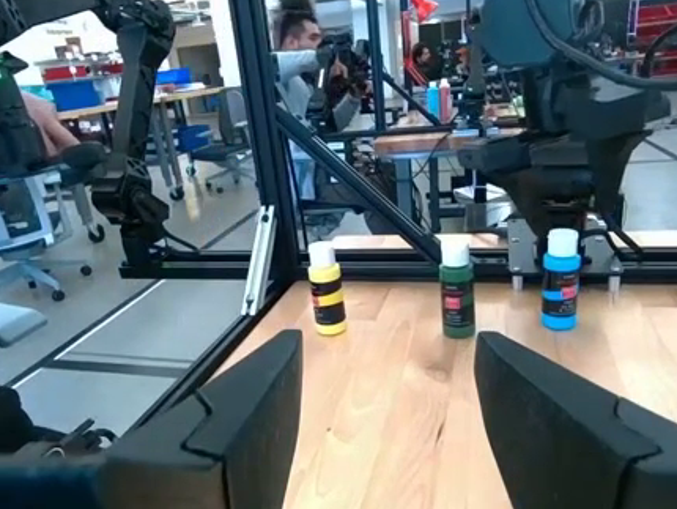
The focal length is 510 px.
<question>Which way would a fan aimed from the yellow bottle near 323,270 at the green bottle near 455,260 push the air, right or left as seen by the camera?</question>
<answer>right</answer>
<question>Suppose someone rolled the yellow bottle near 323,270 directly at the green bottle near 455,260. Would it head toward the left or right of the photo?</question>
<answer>right</answer>
